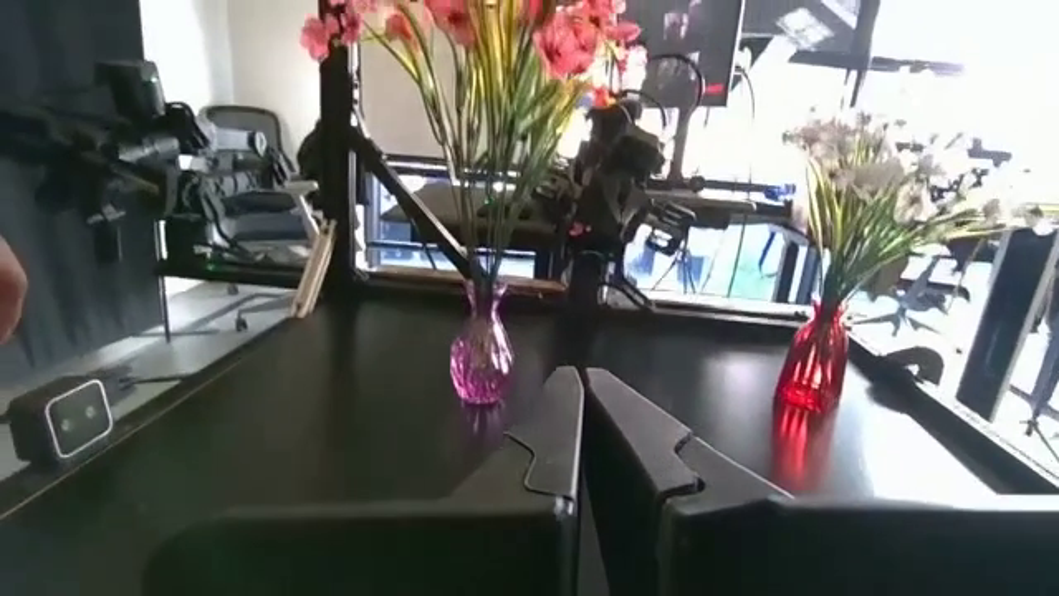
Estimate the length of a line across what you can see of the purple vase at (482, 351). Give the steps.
True span ~ 11.0 cm
Edges: (482, 288), (482, 404)
Span in pixels = 404 - 288 = 116 px
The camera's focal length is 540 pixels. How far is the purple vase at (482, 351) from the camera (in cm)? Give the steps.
Distance from the camera = focal length * true span / span in pixels = 540 * 11.0 / 116 = 51.2 cm
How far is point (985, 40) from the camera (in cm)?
324.0
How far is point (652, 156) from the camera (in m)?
0.594
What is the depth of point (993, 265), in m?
2.116
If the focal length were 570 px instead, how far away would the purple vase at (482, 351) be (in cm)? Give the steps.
Distance from the camera = focal length * true span / span in pixels = 570 * 11.0 / 116 = 54.1 cm
